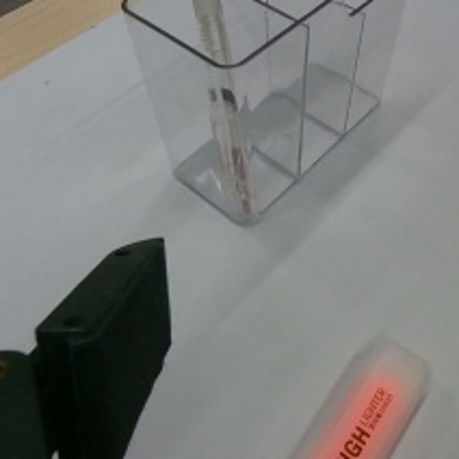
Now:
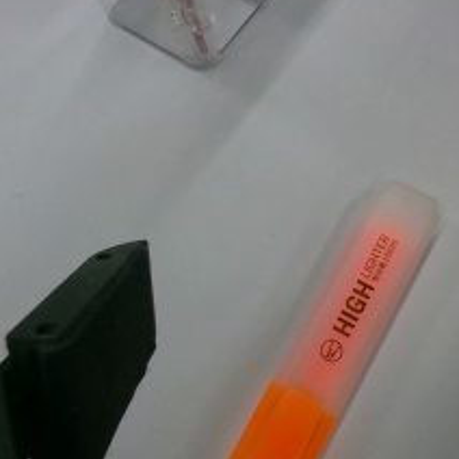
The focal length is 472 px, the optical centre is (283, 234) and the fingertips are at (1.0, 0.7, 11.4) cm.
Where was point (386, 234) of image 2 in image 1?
[383, 388]
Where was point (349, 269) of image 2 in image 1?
[351, 414]
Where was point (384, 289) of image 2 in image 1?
[379, 435]
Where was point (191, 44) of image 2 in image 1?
[238, 204]
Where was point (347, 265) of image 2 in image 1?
[349, 410]
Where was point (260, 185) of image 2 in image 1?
[281, 328]
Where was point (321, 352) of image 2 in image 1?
out of view
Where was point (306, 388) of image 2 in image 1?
out of view
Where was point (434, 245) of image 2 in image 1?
[424, 402]
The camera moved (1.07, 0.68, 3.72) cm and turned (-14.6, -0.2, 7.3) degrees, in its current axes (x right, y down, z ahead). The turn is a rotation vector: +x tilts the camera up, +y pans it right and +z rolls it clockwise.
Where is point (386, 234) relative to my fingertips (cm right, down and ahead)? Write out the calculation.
Match in image 1: (383, 388)
Lens distortion: small
With the camera's turn undone = (383, 388) rotated by (14.6, 0.2, -7.3) degrees = (391, 250)
Disparity in y = 250 - 234 = 16 px
Pixels from centre = 250 - 234 = 16 px
Depth = (focal length × move down - pixels from centre × move ahead) / disparity = (472 × 0.68 - 16 × 3.72) / 16 = (320.96 - 59.52) / 16 = 261.44 / 16 = 16.3 cm
Right of the camera = (x - centre x) × depth / focal length = (386 - 283) × 16.3 / 472 = 3.6 cm
Down from the camera = (y - centre y) × depth / focal length = (234 - 234) × 16.3 / 472 = 0.0 cm
Offset = (right, down, depth) - fingertips = (3.6, 0.0, 16.3) - (1.0, 0.7, 11.4) = (2.6, -0.7, 4.9) cm
Would closing now pinch that exact spot? no
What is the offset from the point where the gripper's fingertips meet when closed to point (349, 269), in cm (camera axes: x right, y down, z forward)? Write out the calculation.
Match in image 1: (351, 414)
Lens distortion: small, but there's too little parallax to triangulate reliably
Depth ≈ 15.9 cm
Right of the camera = (x - centre x) × depth / focal length = (349 - 283) × 15.9 / 472 = 2.2 cm
Down from the camera = (y - centre y) × depth / focal length = (269 - 234) × 15.9 / 472 = 1.2 cm
Offset = (right, down, depth) - fingertips = (2.2, 1.2, 15.9) - (1.0, 0.7, 11.4) = (1.2, 0.5, 4.5) cm
Would closing now pinch that exact spot? no
